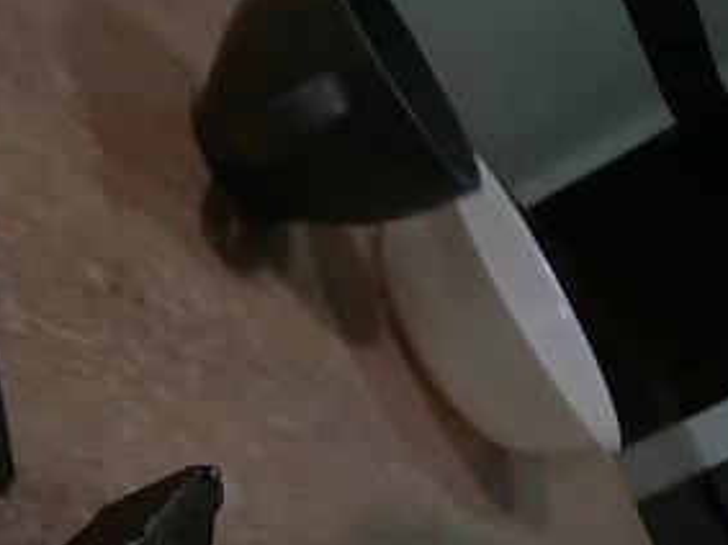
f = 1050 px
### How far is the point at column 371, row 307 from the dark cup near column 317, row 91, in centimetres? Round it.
Just about 13 centimetres.

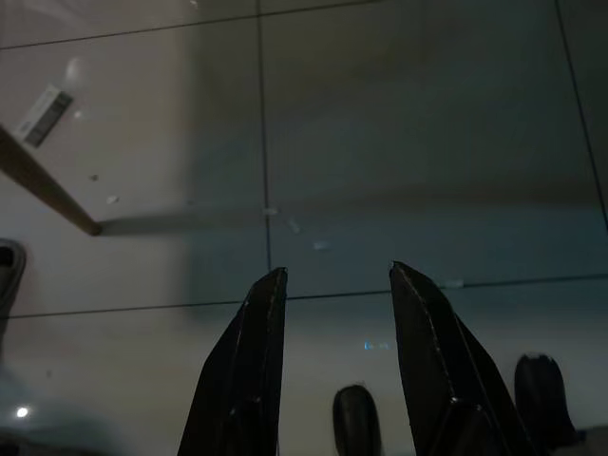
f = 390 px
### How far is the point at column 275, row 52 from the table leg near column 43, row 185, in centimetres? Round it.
Just about 51 centimetres.

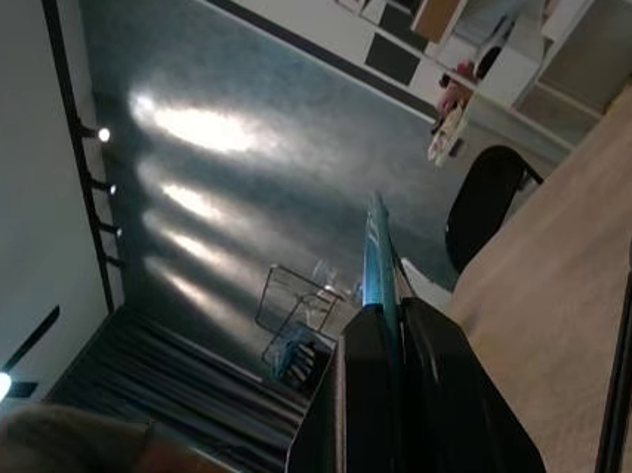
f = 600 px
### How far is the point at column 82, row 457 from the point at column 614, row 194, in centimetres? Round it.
Just about 81 centimetres.

